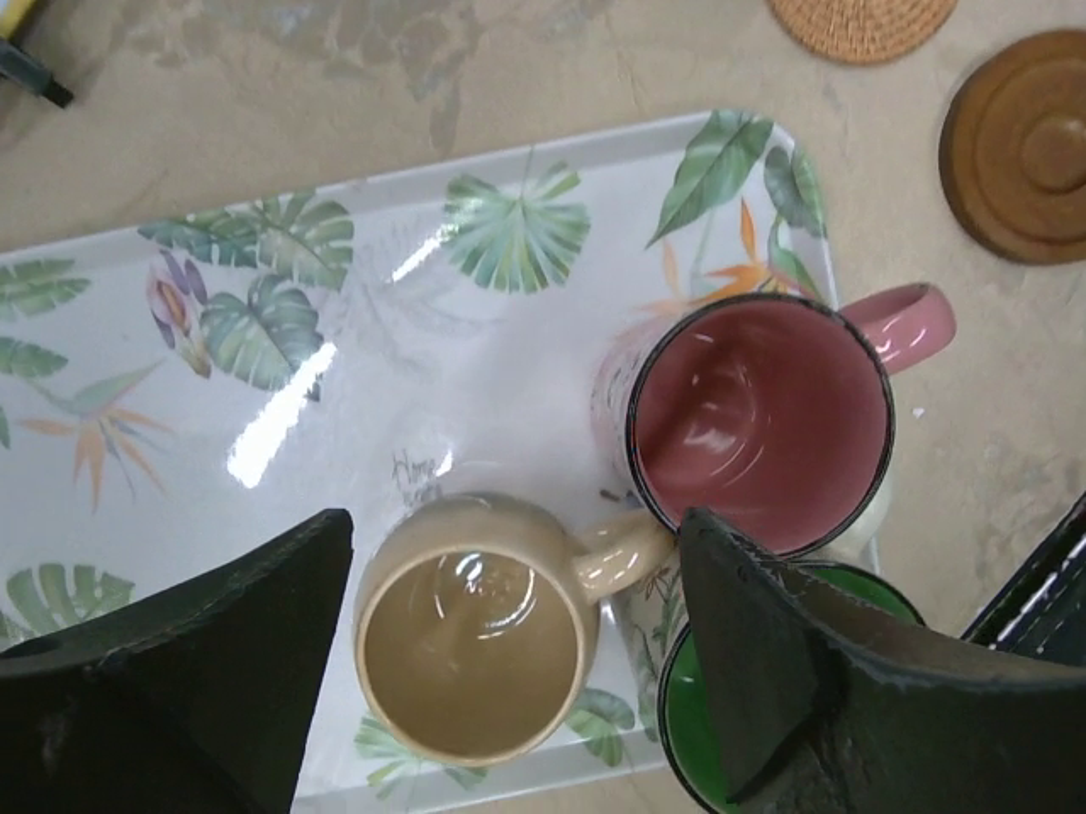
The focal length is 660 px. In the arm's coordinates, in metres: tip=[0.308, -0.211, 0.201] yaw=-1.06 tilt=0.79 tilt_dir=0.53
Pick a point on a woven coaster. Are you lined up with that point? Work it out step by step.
Woven coaster: pixel (861, 33)
Going straight down, the gripper lands at: (535, 447)
Gap right in the image ≈ 0.156 m
Gap up in the image ≈ 0.200 m
Image right, in the arm's axes = (cos(yaw), sin(yaw)) = (cos(-1.06), sin(-1.06)) = (0.489, -0.872)
Image up, in the arm's axes = (-sin(yaw), cos(yaw)) = (0.872, 0.489)
Move = gap right · image right + gap up · image up = 0.156 · (0.489, -0.872) + 0.200 · (0.872, 0.489) = (0.251, -0.038) m
Target = tip + move = (0.308, -0.211) + (0.251, -0.038) = (0.559, -0.249) m
Length of the move = √(0.251² + (-0.038)²) = 0.254 m
Lined up (within 0.02 m)? 0.254 ≥ 0.02, so no
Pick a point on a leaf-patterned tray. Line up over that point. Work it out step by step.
Leaf-patterned tray: pixel (367, 346)
Going straight down, the gripper lands at: (535, 447)
Gap right in the image ≈ -0.081 m
Gap up in the image ≈ 0.049 m
Image right, in the arm's axes = (cos(yaw), sin(yaw)) = (cos(-1.06), sin(-1.06)) = (0.489, -0.872)
Image up, in the arm's axes = (-sin(yaw), cos(yaw)) = (0.872, 0.489)
Move = gap right · image right + gap up · image up = -0.081 · (0.489, -0.872) + 0.049 · (0.872, 0.489) = (0.003, 0.095) m
Target = tip + move = (0.308, -0.211) + (0.003, 0.095) = (0.311, -0.116) m
Length of the move = √(0.003² + 0.095²) = 0.095 m
Lined up before the move (within 0.02 m)? 0.095 ≥ 0.02, so no
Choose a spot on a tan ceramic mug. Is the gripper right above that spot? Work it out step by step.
Tan ceramic mug: pixel (477, 611)
Going straight down, the gripper lands at: (535, 447)
Gap right in the image ≈ -0.028 m
Gap up in the image ≈ -0.081 m
Image right, in the arm's axes = (cos(yaw), sin(yaw)) = (cos(-1.06), sin(-1.06)) = (0.489, -0.872)
Image up, in the arm's axes = (-sin(yaw), cos(yaw)) = (0.872, 0.489)
Move = gap right · image right + gap up · image up = -0.028 · (0.489, -0.872) + (-0.081) · (0.872, 0.489) = (-0.084, -0.015) m
Target = tip + move = (0.308, -0.211) + (-0.084, -0.015) = (0.224, -0.226) m
Length of the move = √((-0.084)² + (-0.015)²) = 0.085 m
Lined up (within 0.02 m)? 0.085 ≥ 0.02, so no
